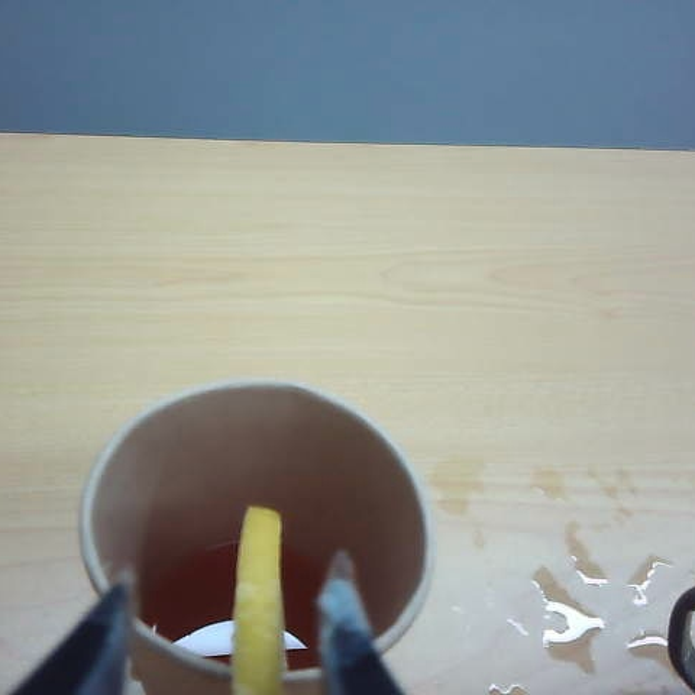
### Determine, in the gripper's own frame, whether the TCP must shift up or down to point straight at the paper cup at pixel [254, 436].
down

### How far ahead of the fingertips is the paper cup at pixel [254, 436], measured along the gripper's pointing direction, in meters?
0.076 m

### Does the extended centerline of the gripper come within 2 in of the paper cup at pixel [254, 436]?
yes

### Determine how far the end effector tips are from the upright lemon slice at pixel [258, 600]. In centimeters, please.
0.5 cm

